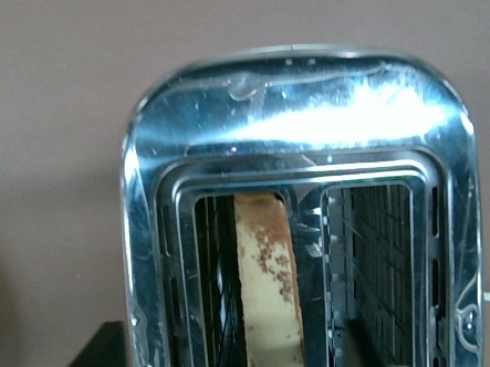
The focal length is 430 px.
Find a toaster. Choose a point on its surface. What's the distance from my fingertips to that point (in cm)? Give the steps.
Where the fingertips would meet: pixel (234, 333), depth ~ 16.4 cm
Toaster: pixel (356, 136), depth ~ 17.0 cm
Forward = object depth - fingertip depth = 17.0 - 16.4 = 0.6 cm
Right of the fingertips ~ 4.8 cm
Down from the fingertips ~ -7.6 cm
Distance = sqrt(forward**2 + right**2 + down**2) = sqrt(0.6**2 + 4.8**2 + (-7.6)**2) = 9.0 cm
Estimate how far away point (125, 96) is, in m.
0.343
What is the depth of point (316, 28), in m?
0.339
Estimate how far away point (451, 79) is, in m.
0.347
